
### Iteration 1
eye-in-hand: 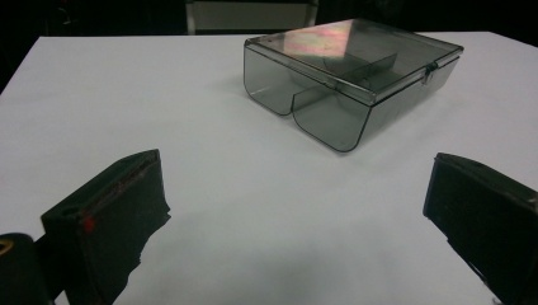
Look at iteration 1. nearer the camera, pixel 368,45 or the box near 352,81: the box near 352,81

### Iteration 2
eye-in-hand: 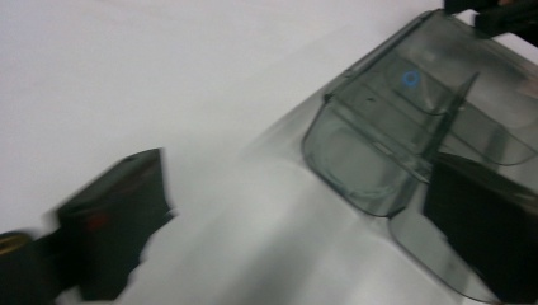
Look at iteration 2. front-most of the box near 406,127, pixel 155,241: pixel 155,241
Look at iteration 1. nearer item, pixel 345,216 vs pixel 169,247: pixel 169,247
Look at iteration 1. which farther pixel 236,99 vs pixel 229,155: pixel 236,99
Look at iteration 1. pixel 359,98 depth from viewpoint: 175 millimeters
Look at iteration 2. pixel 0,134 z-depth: 127 millimeters
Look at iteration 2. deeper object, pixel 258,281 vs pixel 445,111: pixel 445,111
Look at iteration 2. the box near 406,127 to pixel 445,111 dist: 44 millimeters
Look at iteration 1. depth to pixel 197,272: 126 millimeters
